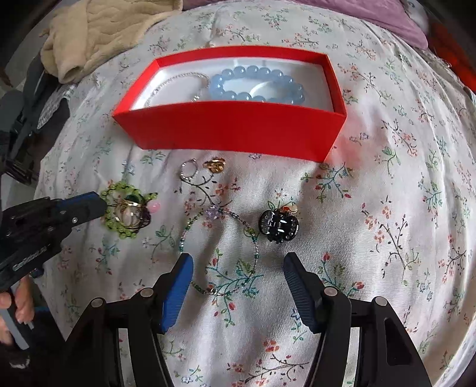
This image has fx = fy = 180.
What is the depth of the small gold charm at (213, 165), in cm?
14.9
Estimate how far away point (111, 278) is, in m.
0.129
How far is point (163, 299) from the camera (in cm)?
7.1
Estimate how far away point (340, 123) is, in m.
0.092
